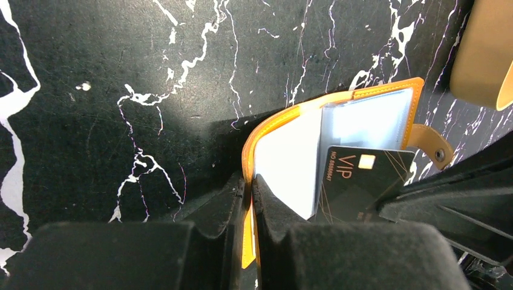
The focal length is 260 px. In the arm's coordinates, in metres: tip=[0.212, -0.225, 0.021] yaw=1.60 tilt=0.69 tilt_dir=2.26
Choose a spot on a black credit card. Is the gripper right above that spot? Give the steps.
Black credit card: at (366, 172)
Going straight down, the gripper lands at: (239, 171)
Error right in the image ≈ 0.078 m
Error up in the image ≈ -0.010 m
Image right, in the arm's axes = (cos(yaw), sin(yaw)) = (cos(1.60), sin(1.60)) = (-0.029, 1.000)
Image up, in the arm's axes = (-sin(yaw), cos(yaw)) = (-1.000, -0.029)
Move = error right × image right + error up × image up = 0.078 × (-0.029, 1.000) + (-0.010) × (-1.000, -0.029) = (0.008, 0.078) m
Target = tip + move = (0.212, -0.225) + (0.008, 0.078) = (0.220, -0.147) m
Distance to move = √(0.008² + 0.078²) = 0.078 m
Lined up (within 0.02 m)? 0.078 ≥ 0.02, so no
